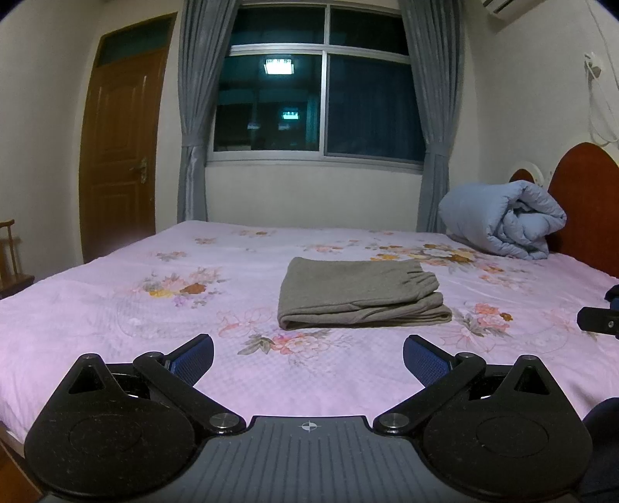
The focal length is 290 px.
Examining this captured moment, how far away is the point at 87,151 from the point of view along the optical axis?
173.6 centimetres

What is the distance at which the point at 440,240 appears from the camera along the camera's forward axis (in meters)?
1.354

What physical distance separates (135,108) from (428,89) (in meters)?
2.203

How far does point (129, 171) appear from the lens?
1811 millimetres

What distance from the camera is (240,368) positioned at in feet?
1.019

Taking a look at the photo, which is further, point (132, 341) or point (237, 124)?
point (237, 124)

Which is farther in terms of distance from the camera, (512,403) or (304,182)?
(304,182)

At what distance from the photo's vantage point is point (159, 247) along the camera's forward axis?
0.910 meters

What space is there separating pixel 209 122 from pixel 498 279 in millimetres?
1964

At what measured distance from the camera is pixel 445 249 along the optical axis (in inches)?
43.73

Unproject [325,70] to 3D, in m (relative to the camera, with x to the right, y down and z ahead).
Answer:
(0.114, -1.479, 1.786)

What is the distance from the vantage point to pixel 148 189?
1.854 metres

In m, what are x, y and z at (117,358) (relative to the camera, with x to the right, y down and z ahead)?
(-0.250, 0.115, 0.304)

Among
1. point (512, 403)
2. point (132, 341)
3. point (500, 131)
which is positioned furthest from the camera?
point (500, 131)

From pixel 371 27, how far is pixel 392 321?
238.9 cm

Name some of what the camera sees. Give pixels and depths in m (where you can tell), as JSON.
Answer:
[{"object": "pink floral sheet", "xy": [115, 309], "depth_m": 0.443}, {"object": "folded pants", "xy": [358, 292], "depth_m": 0.486}, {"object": "rolled quilt", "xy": [503, 217], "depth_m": 0.988}, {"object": "headboard", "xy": [588, 201]}]

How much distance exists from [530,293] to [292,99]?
194.0 cm

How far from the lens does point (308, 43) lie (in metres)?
1.712
